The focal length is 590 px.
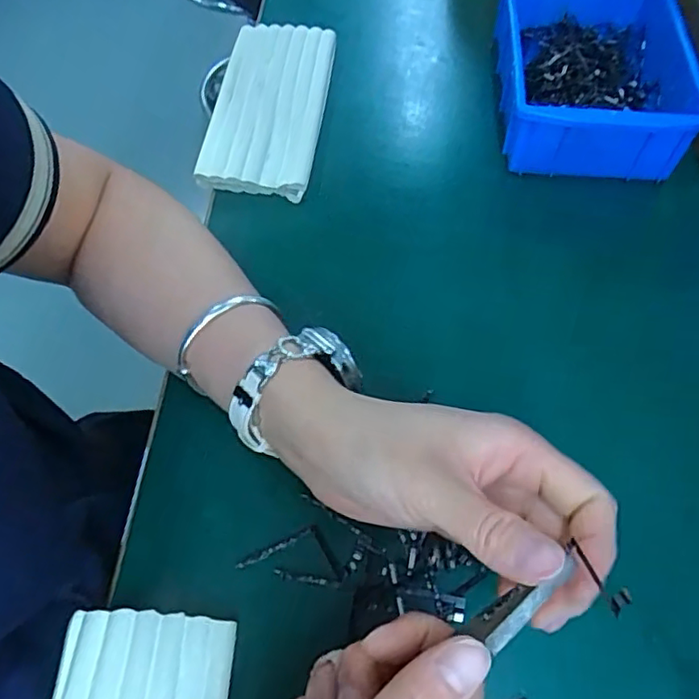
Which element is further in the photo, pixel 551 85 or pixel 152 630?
pixel 551 85

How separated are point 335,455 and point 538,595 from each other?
0.302 feet

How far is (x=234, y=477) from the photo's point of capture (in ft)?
1.082

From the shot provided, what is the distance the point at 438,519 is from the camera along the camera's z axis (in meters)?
0.216

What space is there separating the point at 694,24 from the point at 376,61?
250 millimetres

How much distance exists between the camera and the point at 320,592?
29.7 cm

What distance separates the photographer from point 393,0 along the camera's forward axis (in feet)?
1.802

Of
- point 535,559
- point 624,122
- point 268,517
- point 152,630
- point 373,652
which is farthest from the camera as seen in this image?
point 624,122

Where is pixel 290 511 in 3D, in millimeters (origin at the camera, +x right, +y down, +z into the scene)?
(-30, 85, 316)

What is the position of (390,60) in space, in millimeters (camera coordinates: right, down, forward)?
(36, -248, 504)

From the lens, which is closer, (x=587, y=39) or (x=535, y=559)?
(x=535, y=559)

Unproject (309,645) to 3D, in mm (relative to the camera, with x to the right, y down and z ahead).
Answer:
(-18, 140, 287)

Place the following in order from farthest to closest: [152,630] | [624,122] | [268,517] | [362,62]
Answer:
[362,62] → [624,122] → [268,517] → [152,630]

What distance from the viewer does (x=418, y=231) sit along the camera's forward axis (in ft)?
1.354

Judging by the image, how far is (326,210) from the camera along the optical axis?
427 millimetres

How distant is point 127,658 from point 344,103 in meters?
0.412

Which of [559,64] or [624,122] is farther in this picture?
[559,64]

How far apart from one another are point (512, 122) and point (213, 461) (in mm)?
287

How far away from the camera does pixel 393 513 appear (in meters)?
0.230

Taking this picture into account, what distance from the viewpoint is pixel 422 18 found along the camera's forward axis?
1.772ft

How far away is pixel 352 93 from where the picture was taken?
0.492 metres

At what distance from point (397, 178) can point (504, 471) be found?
0.909 feet

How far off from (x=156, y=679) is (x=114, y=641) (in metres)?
0.025
